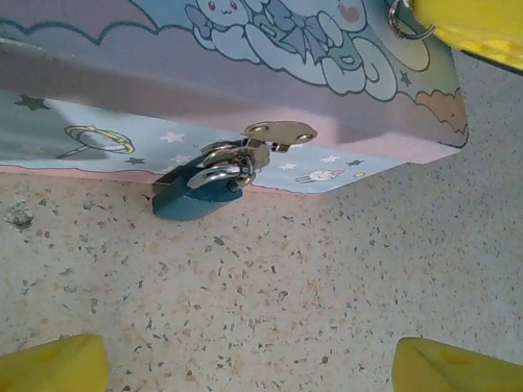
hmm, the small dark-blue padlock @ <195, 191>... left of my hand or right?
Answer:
My answer: left.
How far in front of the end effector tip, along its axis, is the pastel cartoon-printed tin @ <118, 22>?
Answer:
1.6 cm or so.
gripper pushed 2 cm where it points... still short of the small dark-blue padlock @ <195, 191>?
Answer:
Yes.
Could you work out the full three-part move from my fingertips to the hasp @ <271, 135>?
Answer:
About 0.6 cm right, 4.1 cm up and 3.8 cm forward.
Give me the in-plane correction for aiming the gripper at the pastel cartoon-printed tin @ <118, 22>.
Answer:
The offset is 2.5 cm left and 7.0 cm up.
